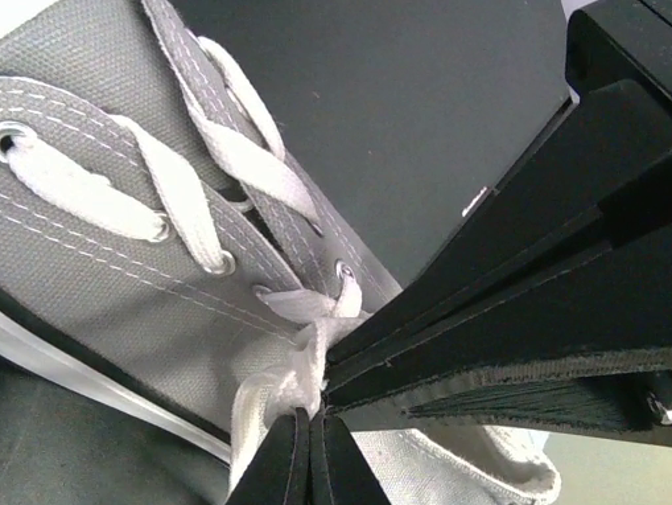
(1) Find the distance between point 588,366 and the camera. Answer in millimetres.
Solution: 80
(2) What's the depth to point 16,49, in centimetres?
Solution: 9.0
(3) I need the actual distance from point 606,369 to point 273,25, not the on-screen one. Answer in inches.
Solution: 7.1
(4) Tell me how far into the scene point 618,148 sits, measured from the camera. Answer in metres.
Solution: 0.085
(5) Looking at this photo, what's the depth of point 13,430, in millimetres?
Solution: 119
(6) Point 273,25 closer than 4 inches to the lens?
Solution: nope
